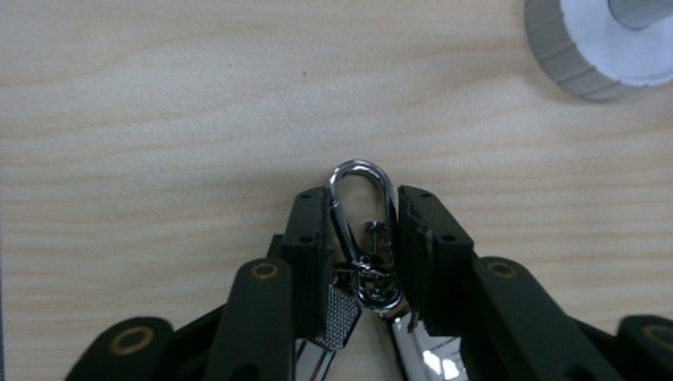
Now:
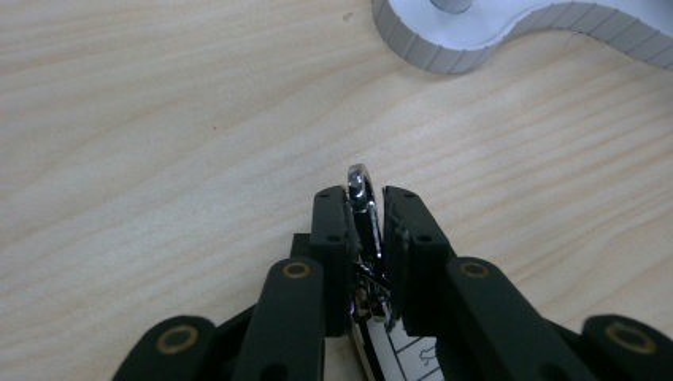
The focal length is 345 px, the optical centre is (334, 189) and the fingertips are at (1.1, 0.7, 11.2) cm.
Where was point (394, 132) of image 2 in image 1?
[493, 144]
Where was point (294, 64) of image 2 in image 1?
[414, 27]
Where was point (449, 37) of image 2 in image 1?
[609, 58]
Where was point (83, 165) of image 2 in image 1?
[155, 70]
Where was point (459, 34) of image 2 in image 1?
[622, 58]
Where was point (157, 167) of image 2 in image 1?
[233, 97]
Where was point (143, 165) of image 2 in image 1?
[218, 90]
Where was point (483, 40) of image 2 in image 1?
[646, 74]
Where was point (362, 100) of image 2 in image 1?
[474, 97]
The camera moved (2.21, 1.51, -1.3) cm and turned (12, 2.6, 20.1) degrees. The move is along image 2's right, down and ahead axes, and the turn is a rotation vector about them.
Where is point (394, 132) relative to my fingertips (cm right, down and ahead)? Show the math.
In image 1: (493, 144)
Lens distortion: small
Without the rotation = (493, 144) rotated by (-12, -2.6, -20.1) degrees = (460, 168)
Shift in x = 460 - 394 = 66 px
Pixels from centre = 460 - 334 = 126 px
Depth = (focal length * move right - pixels from centre * move ahead) / shift = (345 * 2.21 - 126 * (-1.3)) / 66 = (762.45 - (-163.8)) / 66 = 926.25 / 66 = 14.0 cm
Right of the camera = (x - centre x) * depth / focal length = (394 - 334) * 14.0 / 345 = 2.4 cm
Down from the camera = (y - centre y) * depth / focal length = (132 - 189) * 14.0 / 345 = -2.3 cm
From the fingertips = (right, down, depth) - fingertips = (2.4, -2.3, 14.0) - (1.1, 0.7, 11.2) = (1.3, -3.0, 2.8) cm
Between the fingers? no
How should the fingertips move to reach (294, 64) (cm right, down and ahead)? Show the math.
In image 1: (414, 27)
Lens distortion: small
Without the rotation = (414, 27) rotated by (-12, -2.6, -20.1) degrees = (349, 95)
Shift in x = 349 - 294 = 55 px
Pixels from centre = 349 - 334 = 15 px
Depth = (focal length * move right - pixels from centre * move ahead) / shift = (345 * 2.21 - 15 * (-1.3)) / 55 = (762.45 - (-19.5)) / 55 = 781.95 / 55 = 14.2 cm
Right of the camera = (x - centre x) * depth / focal length = (294 - 334) * 14.2 / 345 = -1.6 cm
Down from the camera = (y - centre y) * depth / focal length = (64 - 189) * 14.2 / 345 = -5.1 cm
From the fingertips = (right, down, depth) - fingertips = (-1.6, -5.1, 14.2) - (1.1, 0.7, 11.2) = (-2.7, -5.8, 3.0) cm
Between the fingers? no
